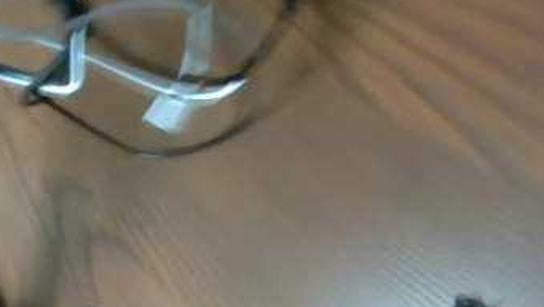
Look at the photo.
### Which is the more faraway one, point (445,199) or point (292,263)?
point (292,263)

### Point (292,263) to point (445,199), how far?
about 0.095 meters

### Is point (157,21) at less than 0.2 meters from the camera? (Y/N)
N

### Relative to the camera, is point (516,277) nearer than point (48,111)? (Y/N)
Y

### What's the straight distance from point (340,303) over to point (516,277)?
about 0.088 meters

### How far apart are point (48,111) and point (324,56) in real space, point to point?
about 0.362 meters

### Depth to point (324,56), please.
about 0.297 meters

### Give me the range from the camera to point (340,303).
about 0.263 meters

